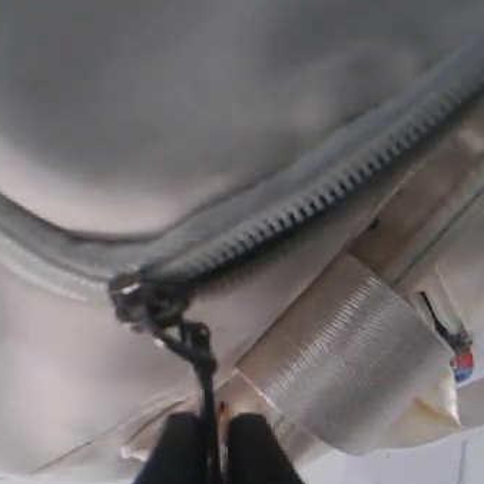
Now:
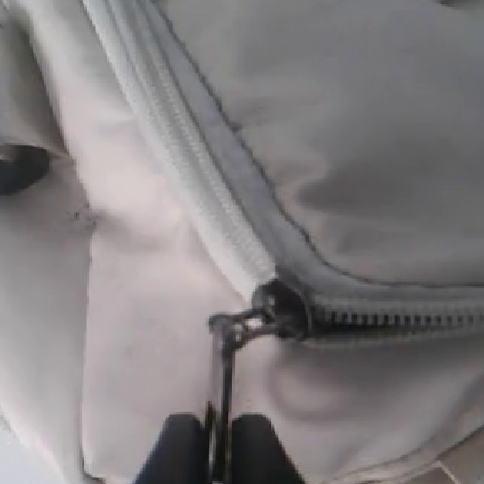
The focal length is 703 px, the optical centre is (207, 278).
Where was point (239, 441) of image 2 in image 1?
on the gripper
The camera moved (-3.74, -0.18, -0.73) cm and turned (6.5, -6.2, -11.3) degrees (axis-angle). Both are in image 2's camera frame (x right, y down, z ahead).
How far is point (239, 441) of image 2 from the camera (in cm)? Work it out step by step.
Match in image 1: it moves with the camera, so can't triangulate
Estimated depth: about 10.3 cm
